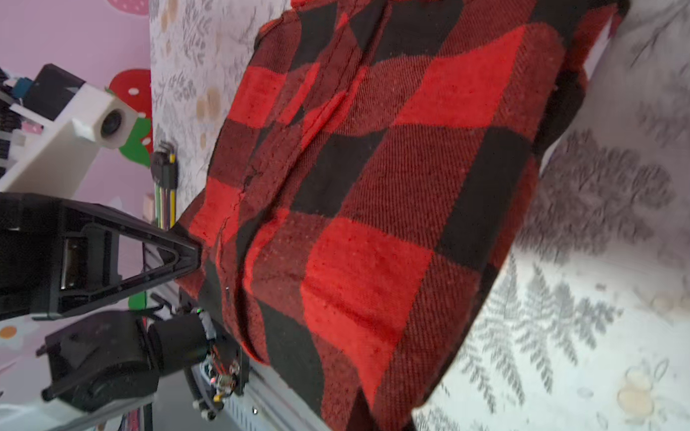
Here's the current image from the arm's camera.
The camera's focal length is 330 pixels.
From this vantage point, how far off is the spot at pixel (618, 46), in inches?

5.0 inches

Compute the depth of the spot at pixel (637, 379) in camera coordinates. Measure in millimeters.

131 millimeters

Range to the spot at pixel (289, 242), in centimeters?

12.3 centimeters

